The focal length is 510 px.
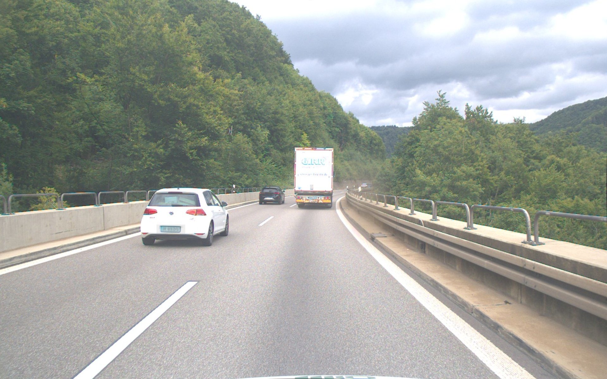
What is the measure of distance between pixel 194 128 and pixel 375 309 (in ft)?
106

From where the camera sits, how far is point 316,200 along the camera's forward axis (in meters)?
33.1

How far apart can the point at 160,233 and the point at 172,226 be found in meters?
0.36

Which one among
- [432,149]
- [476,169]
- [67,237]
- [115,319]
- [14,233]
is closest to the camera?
[115,319]

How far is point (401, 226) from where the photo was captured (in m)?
13.3

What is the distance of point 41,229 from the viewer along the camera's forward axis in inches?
464

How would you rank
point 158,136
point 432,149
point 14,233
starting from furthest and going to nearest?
point 432,149
point 158,136
point 14,233

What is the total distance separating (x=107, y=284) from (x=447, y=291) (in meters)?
5.12

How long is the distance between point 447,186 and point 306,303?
47.7 metres

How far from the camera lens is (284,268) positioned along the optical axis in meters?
9.62

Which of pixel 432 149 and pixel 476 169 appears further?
pixel 432 149

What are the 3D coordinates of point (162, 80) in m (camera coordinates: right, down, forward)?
(-11.54, -8.02, 40.31)

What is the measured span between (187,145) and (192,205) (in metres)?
24.6

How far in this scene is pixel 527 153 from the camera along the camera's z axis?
7476 cm

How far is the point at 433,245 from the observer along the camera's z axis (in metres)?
10.6

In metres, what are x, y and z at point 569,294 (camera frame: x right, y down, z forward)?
(2.58, 1.02, 5.04)

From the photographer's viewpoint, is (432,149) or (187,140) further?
(432,149)

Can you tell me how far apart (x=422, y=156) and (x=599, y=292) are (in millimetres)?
69446

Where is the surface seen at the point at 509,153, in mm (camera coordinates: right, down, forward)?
(27021, -4253, 68665)

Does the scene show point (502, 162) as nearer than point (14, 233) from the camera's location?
No

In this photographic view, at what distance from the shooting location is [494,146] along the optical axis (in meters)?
70.2

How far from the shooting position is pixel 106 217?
1568cm

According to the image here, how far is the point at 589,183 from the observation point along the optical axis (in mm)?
55866
